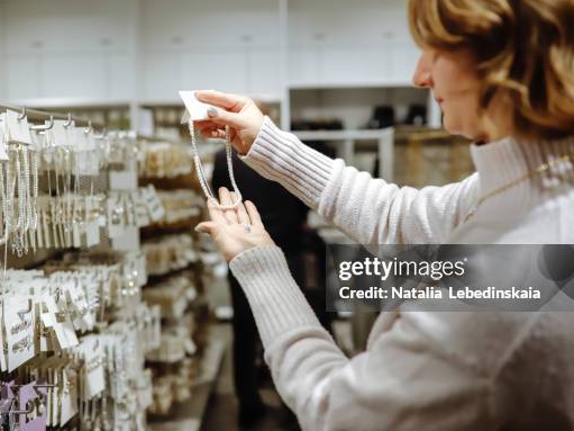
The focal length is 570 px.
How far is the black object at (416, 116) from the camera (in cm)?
372.9
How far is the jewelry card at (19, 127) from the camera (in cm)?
81.0
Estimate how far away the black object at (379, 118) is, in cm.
372.1
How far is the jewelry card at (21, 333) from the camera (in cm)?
79.6
